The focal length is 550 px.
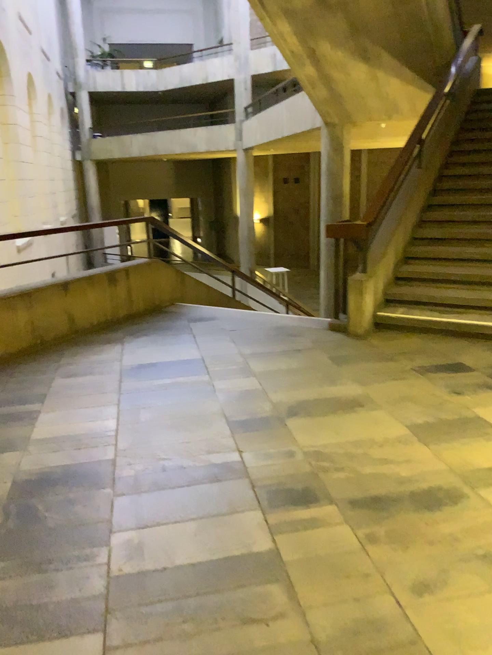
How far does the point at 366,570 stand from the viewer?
1867mm

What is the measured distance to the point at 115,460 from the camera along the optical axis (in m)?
2.65

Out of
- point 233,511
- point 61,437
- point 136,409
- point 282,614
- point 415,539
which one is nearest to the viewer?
point 282,614

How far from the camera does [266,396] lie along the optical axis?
3.38 metres

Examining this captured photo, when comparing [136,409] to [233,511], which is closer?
[233,511]

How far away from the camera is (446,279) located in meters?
4.82

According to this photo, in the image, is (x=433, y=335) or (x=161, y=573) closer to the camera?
(x=161, y=573)

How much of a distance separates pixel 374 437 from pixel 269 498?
0.77 meters

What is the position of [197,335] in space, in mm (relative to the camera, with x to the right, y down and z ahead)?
(-411, 129, 4711)

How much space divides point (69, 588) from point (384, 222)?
3.78m

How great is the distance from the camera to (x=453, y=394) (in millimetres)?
3307

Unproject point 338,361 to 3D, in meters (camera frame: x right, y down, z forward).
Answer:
(0.68, 0.29, 3.96)

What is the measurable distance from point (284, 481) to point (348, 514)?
35 cm

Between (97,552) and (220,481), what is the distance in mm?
637

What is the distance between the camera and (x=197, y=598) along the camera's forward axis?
5.79ft

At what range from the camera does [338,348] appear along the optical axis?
13.9 feet

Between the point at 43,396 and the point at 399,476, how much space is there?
2.23m

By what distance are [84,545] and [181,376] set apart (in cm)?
180

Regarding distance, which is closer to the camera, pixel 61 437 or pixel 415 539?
pixel 415 539

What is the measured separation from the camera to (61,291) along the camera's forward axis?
15.4 feet

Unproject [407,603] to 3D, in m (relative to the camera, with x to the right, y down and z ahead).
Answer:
(0.51, 0.89, 1.72)

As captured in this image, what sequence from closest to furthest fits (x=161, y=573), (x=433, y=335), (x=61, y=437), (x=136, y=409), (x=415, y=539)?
(x=161, y=573) < (x=415, y=539) < (x=61, y=437) < (x=136, y=409) < (x=433, y=335)

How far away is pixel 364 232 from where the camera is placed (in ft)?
15.5
